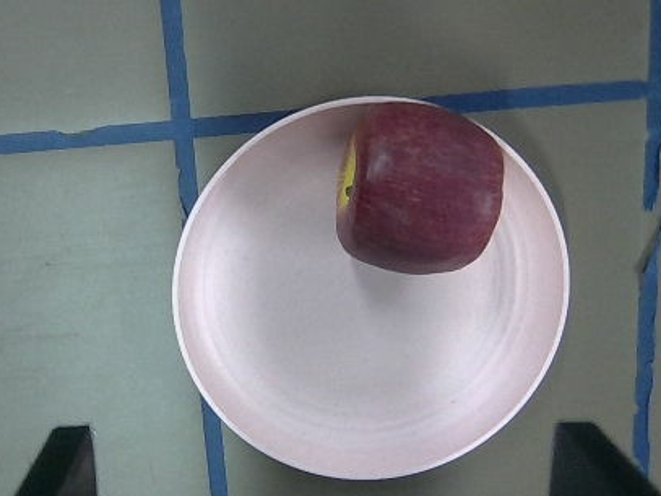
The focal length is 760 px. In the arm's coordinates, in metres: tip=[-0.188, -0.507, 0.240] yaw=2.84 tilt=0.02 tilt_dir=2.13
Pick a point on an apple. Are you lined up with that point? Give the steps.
Apple: pixel (421, 171)
Going straight down, the gripper lands at: (292, 230)
Error right in the image ≈ 0.051 m
Error up in the image ≈ 0.038 m
Image right, in the arm's axes = (cos(yaw), sin(yaw)) = (cos(2.84), sin(2.84)) = (-0.955, 0.297)
Image up, in the arm's axes = (-sin(yaw), cos(yaw)) = (-0.297, -0.955)
Move = error right × image right + error up × image up = 0.051 × (-0.955, 0.297) + 0.038 × (-0.297, -0.955) = (-0.060, -0.021) m
Target = tip + move = (-0.188, -0.507) + (-0.060, -0.021) = (-0.248, -0.528) m
Distance to move = √((-0.060)² + (-0.021)²) = 0.064 m
Lined up (within 0.02 m)? 0.064 ≥ 0.02, so no
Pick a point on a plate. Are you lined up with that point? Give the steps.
Plate: pixel (356, 369)
Going straight down, the gripper lands at: (292, 230)
Error right in the image ≈ 0.035 m
Error up in the image ≈ -0.077 m
Image right, in the arm's axes = (cos(yaw), sin(yaw)) = (cos(2.84), sin(2.84)) = (-0.955, 0.297)
Image up, in the arm's axes = (-sin(yaw), cos(yaw)) = (-0.297, -0.955)
Move = error right × image right + error up × image up = 0.035 × (-0.955, 0.297) + (-0.077) × (-0.297, -0.955) = (-0.011, 0.084) m
Target = tip + move = (-0.188, -0.507) + (-0.011, 0.084) = (-0.199, -0.423) m
Distance to move = √((-0.011)² + 0.084²) = 0.085 m
Lined up (within 0.02 m)? 0.085 ≥ 0.02, so no
